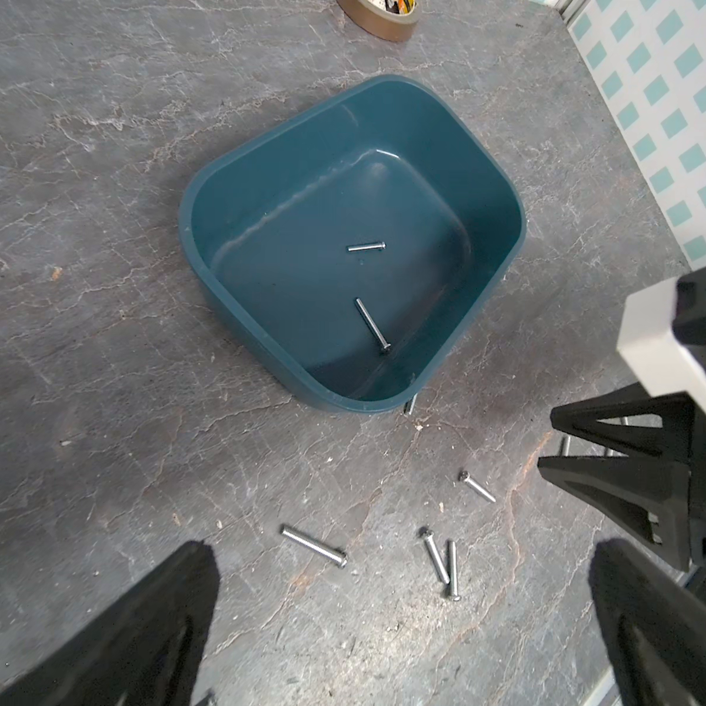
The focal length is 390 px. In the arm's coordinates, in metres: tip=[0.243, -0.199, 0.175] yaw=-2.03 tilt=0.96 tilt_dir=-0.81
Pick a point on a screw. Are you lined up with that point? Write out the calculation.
Screw: at (426, 533)
Spot straight below the gripper: (276, 543)
Offset right in the picture ≈ 0.098 m
Offset up in the picture ≈ 0.004 m
Picture right, in the arm's axes = (cos(yaw), sin(yaw)) = (cos(-2.03), sin(-2.03)) = (-0.443, -0.896)
Picture up, in the arm's axes = (-sin(yaw), cos(yaw)) = (0.896, -0.443)
Move = offset right × picture right + offset up × picture up = 0.098 × (-0.443, -0.896) + 0.004 × (0.896, -0.443) = (-0.040, -0.090) m
Goal = tip + move = (0.243, -0.199) + (-0.040, -0.090) = (0.203, -0.289) m
Distance to move = √((-0.040)² + (-0.090)²) = 0.098 m
Lined up (within 0.02 m)? 0.098 ≥ 0.02, so no
